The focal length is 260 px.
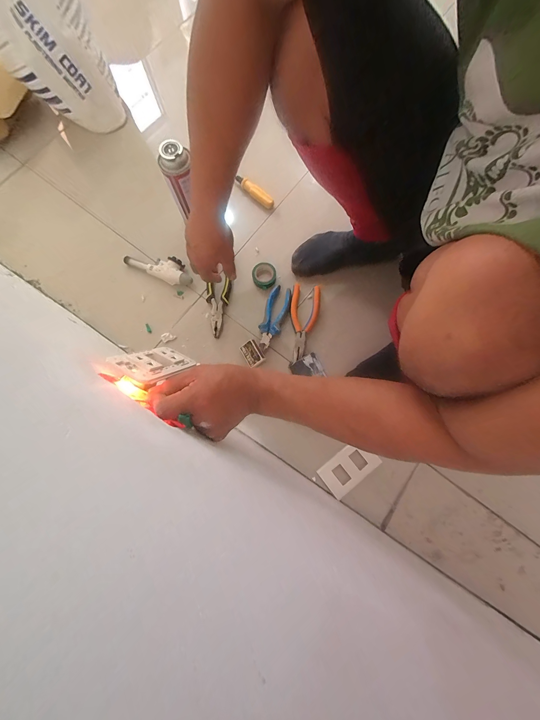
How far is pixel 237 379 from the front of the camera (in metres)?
0.31

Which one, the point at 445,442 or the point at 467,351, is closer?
the point at 467,351

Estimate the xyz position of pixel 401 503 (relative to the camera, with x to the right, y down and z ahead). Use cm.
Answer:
(25.9, 28.4, 51.9)

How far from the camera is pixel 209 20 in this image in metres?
0.25

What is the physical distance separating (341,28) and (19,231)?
817 millimetres

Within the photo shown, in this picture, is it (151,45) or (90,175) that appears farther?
(151,45)

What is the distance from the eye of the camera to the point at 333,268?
616mm

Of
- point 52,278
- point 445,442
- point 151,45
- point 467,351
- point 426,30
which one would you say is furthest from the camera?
point 151,45

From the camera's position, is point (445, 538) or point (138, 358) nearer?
point (138, 358)

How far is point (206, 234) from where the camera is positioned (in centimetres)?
42.6

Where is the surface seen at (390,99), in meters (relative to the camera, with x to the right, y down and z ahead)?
(0.150, -0.323, 0.327)

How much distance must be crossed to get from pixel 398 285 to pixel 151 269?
0.58 m

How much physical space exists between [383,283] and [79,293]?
723 mm

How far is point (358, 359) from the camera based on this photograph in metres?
0.60

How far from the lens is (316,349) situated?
0.59 m

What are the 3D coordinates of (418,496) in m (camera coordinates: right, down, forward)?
(0.297, 0.274, 0.527)

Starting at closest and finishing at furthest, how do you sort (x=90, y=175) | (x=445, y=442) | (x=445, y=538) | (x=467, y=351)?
(x=467, y=351) < (x=445, y=442) < (x=445, y=538) < (x=90, y=175)

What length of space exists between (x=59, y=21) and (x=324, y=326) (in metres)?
0.85

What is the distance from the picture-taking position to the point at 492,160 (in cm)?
21.8

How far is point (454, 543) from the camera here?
0.50 metres

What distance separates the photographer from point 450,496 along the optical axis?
532 millimetres

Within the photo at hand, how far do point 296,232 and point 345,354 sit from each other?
1.043 ft

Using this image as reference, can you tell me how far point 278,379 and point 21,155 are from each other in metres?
0.95
